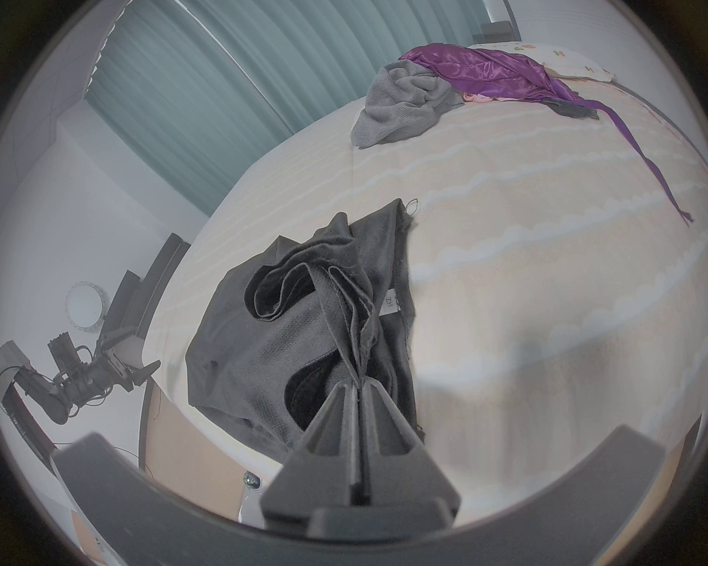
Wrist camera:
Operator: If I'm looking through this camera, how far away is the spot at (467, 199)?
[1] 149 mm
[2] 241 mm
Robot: [1]
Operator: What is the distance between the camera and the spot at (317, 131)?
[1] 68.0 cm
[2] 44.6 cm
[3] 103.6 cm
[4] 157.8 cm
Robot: [1]
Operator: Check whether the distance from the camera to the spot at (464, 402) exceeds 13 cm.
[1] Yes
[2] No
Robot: [2]
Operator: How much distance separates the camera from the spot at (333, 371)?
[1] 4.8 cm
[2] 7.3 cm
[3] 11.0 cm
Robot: [3]
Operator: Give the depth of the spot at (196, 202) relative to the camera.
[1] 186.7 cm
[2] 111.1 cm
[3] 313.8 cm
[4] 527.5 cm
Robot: [1]
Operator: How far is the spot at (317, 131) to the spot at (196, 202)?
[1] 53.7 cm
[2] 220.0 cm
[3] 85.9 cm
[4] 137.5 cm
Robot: [2]
